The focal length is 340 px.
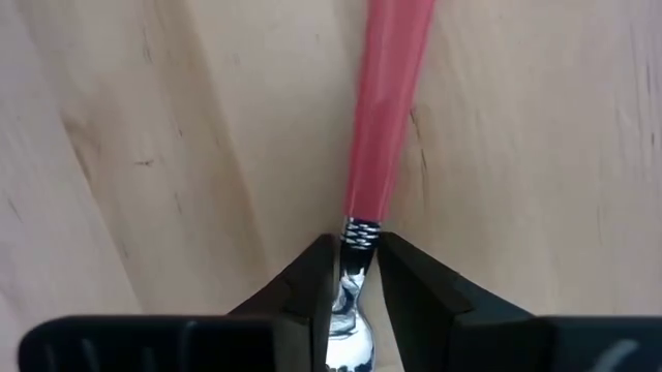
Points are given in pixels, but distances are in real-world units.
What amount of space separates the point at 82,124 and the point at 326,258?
0.08 m

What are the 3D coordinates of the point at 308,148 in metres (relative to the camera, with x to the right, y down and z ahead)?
(-0.006, -0.011, 0.095)

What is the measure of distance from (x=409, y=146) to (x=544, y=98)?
39 millimetres

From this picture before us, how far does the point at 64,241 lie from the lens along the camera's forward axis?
10.0 centimetres

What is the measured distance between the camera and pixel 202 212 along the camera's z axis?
0.323 feet

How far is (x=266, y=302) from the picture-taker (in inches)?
2.48

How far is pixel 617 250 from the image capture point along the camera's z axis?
0.328ft

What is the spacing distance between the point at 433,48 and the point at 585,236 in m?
0.07

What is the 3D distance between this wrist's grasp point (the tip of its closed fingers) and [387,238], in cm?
1.4

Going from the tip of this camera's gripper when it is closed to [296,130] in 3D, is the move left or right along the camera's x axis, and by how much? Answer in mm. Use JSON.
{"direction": "left", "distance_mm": 20}

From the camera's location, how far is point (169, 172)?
96 mm

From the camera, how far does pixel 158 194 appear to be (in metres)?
0.10

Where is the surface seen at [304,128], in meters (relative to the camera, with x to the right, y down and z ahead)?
(-0.007, -0.017, 0.094)

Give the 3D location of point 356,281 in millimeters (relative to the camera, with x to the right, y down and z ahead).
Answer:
(8, 27, 97)

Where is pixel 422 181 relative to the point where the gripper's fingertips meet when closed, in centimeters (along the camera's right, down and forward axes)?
(1.6, -2.0, -1.5)

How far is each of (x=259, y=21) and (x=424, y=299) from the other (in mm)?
80

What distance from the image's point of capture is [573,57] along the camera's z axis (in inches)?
3.54

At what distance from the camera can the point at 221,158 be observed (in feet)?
0.31

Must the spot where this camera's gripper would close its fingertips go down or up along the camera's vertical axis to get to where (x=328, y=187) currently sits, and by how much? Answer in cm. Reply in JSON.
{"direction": "up", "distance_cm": 1.9}

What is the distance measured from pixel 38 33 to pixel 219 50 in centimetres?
4.9

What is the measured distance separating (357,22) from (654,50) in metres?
0.08

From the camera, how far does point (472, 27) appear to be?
87 mm
